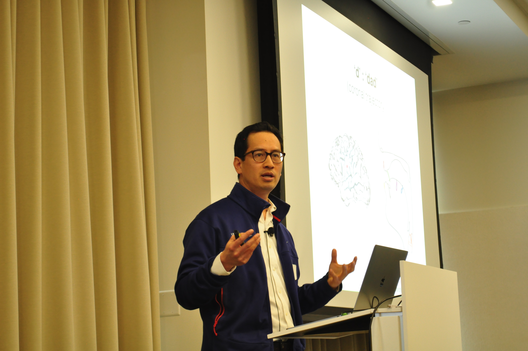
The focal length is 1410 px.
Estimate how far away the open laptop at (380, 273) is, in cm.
470.2
